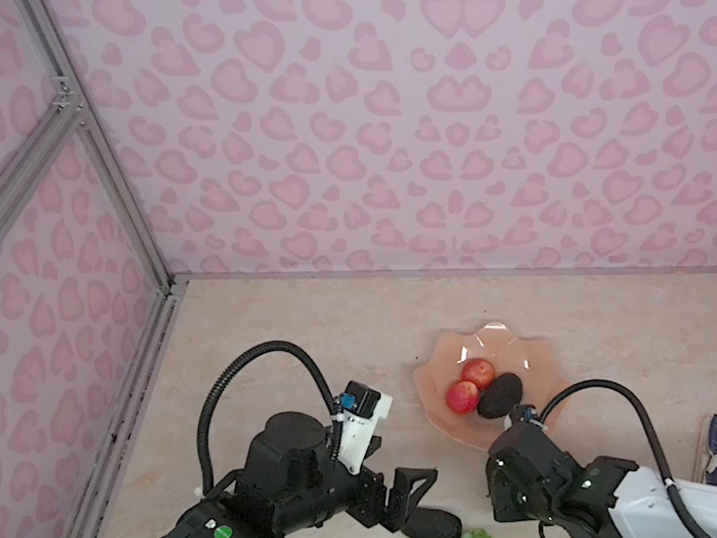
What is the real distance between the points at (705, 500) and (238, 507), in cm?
42.7
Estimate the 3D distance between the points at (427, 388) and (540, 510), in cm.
35.8
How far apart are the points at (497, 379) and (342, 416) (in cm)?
44.8
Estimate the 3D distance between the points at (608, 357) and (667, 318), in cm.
17.1
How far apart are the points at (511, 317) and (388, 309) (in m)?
0.236
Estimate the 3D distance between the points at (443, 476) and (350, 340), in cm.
32.1
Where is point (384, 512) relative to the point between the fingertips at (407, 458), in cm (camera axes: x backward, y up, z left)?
8.2, -4.1, 2.3
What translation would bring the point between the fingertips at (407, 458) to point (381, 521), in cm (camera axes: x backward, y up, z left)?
7.8, -5.2, 2.5
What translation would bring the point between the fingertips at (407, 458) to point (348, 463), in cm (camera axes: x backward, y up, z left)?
8.5, 1.3, 6.1
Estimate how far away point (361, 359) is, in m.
1.107
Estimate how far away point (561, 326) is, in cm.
115.2
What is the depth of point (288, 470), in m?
0.562
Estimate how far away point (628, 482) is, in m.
0.611
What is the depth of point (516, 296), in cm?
119.8
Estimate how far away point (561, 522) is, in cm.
64.4
